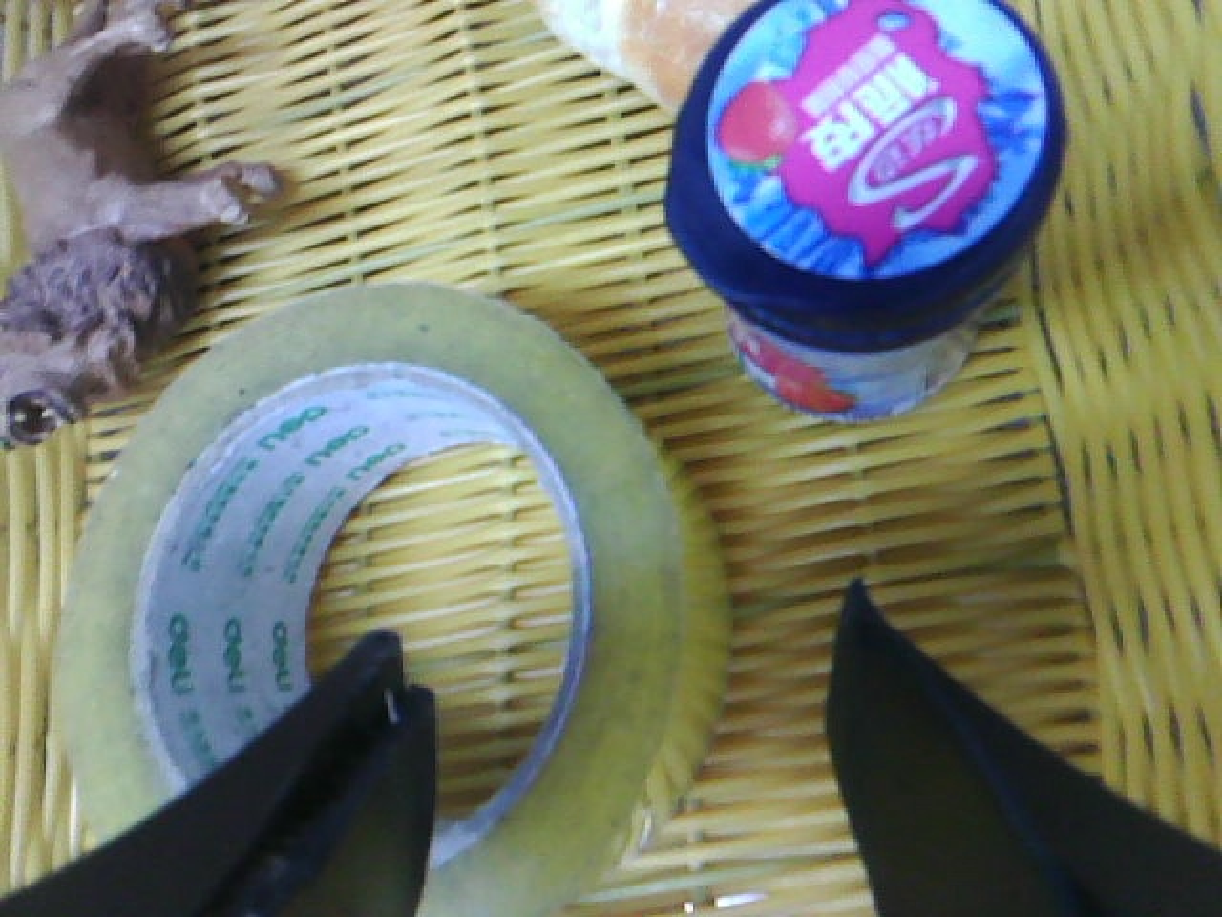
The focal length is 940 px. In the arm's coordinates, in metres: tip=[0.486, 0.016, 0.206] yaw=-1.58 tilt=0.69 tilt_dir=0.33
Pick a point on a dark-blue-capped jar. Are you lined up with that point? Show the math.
Dark-blue-capped jar: at (869, 172)
Where the gripper would land if it went straight down: (671, 696)
Error right in the picture: about 0.035 m
Error up in the picture: about 0.061 m
Picture right, in the arm's axes = (cos(yaw), sin(yaw)) = (cos(-1.58), sin(-1.58)) = (-0.009, -1.000)
Picture up, in the arm's axes = (-sin(yaw), cos(yaw)) = (1.000, -0.009)
Move = error right * picture right + error up * picture up = 0.035 * (-0.009, -1.000) + 0.061 * (1.000, -0.009) = (0.061, -0.036) m
New position = tip + move = (0.486, 0.016) + (0.061, -0.036) = (0.547, -0.020) m
Length of the move = sqrt(0.061^2 + (-0.036)^2) = 0.071 m
Lined up (within 0.02 m)? 0.071 >= 0.02, so no
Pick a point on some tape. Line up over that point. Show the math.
Tape: at (384, 595)
Where the gripper would land if it went straight down: (671, 696)
Error right in the picture: about -0.073 m
Error up in the picture: about 0.023 m
Picture right, in the arm's axes = (cos(yaw), sin(yaw)) = (cos(-1.58), sin(-1.58)) = (-0.009, -1.000)
Picture up, in the arm's axes = (-sin(yaw), cos(yaw)) = (1.000, -0.009)
Move = error right * picture right + error up * picture up = -0.073 * (-0.009, -1.000) + 0.023 * (1.000, -0.009) = (0.024, 0.073) m
New position = tip + move = (0.486, 0.016) + (0.024, 0.073) = (0.510, 0.089) m
Length of the move = sqrt(0.024^2 + 0.073^2) = 0.077 m
Lined up already (within 0.02 m)? 0.077 >= 0.02, so no
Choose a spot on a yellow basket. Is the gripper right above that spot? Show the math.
Yellow basket: at (1127, 480)
Where the gripper would land if it went straight down: (671, 696)
Error right in the picture: about 0.074 m
Error up in the picture: about 0.035 m
Picture right, in the arm's axes = (cos(yaw), sin(yaw)) = (cos(-1.58), sin(-1.58)) = (-0.009, -1.000)
Picture up, in the arm's axes = (-sin(yaw), cos(yaw)) = (1.000, -0.009)
Move = error right * picture right + error up * picture up = 0.074 * (-0.009, -1.000) + 0.035 * (1.000, -0.009) = (0.034, -0.074) m
New position = tip + move = (0.486, 0.016) + (0.034, -0.074) = (0.520, -0.058) m
Length of the move = sqrt(0.034^2 + (-0.074)^2) = 0.081 m
Lined up (within 0.02 m)? 0.081 >= 0.02, so no
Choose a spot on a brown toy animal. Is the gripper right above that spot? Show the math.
Brown toy animal: at (96, 251)
Where the gripper would land if it went straight down: (671, 696)
Error right in the picture: about -0.124 m
Error up in the picture: about 0.096 m
Picture right, in the arm's axes = (cos(yaw), sin(yaw)) = (cos(-1.58), sin(-1.58)) = (-0.009, -1.000)
Picture up, in the arm's axes = (-sin(yaw), cos(yaw)) = (1.000, -0.009)
Move = error right * picture right + error up * picture up = -0.124 * (-0.009, -1.000) + 0.096 * (1.000, -0.009) = (0.097, 0.123) m
New position = tip + move = (0.486, 0.016) + (0.097, 0.123) = (0.583, 0.139) m
Length of the move = sqrt(0.097^2 + 0.123^2) = 0.157 m
Lined up (within 0.02 m)? 0.157 >= 0.02, so no
